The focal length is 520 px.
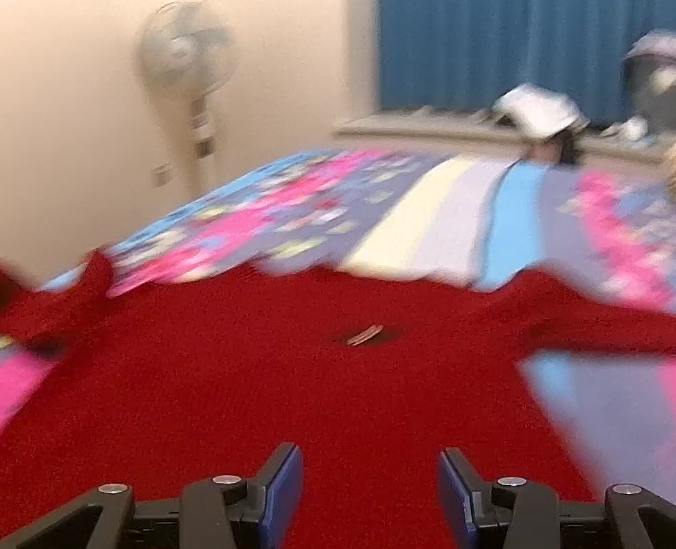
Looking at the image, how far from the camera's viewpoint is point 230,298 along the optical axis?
0.605m

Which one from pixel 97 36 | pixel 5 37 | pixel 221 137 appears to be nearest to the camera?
pixel 5 37

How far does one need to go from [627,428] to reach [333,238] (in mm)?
592

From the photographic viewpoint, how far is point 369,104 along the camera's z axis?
2.676 m

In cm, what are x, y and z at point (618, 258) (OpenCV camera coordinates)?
(48.0, -3.9, 80.5)

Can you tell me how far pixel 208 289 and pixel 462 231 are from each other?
1.592 ft

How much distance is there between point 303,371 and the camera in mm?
454

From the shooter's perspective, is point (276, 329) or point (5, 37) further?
point (5, 37)

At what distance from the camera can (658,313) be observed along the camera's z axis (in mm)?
536

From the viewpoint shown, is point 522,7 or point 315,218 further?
point 522,7

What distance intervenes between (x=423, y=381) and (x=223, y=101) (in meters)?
2.140

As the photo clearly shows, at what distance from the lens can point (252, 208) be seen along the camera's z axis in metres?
1.083

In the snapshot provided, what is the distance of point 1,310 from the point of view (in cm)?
61.2

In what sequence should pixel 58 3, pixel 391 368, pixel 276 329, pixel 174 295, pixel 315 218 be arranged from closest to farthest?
1. pixel 391 368
2. pixel 276 329
3. pixel 174 295
4. pixel 315 218
5. pixel 58 3

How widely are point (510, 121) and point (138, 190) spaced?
162.7 centimetres

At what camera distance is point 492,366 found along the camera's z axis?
441 millimetres

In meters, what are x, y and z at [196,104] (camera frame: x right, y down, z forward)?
(-0.615, -0.748, 2.133)

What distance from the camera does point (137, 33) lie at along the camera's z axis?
76.15 inches

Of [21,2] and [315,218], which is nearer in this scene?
[315,218]

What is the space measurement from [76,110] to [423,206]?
1392 mm

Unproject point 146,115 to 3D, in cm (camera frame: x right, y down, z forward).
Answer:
(-83.5, -71.1, 210.3)

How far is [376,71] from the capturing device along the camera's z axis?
106.65 inches

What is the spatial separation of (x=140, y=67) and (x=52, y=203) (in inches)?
29.09
